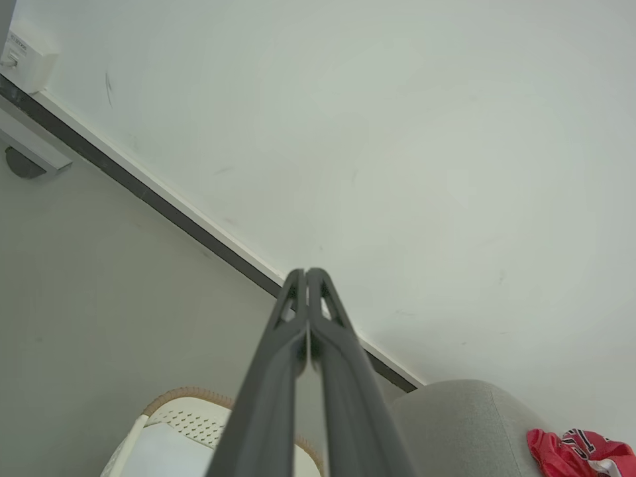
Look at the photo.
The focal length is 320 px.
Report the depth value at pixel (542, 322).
82 cm.
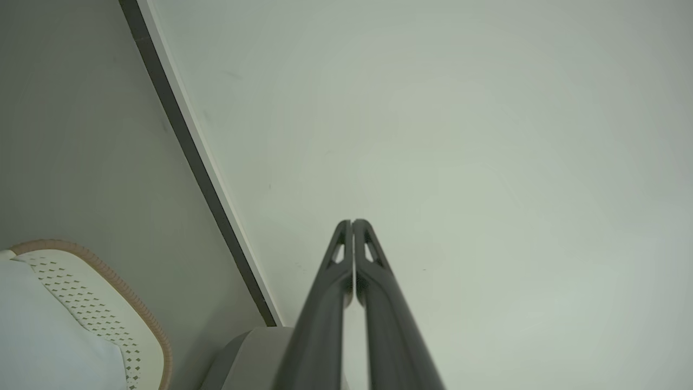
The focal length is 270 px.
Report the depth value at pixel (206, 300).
71 cm.
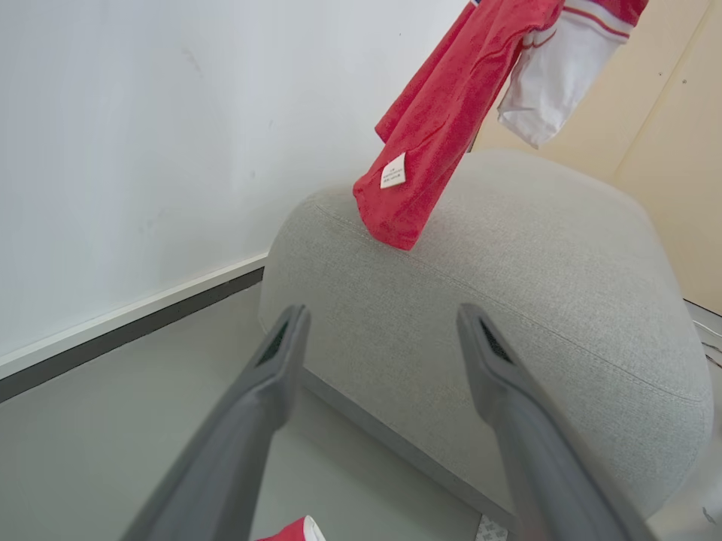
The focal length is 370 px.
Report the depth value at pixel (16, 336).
47 cm.
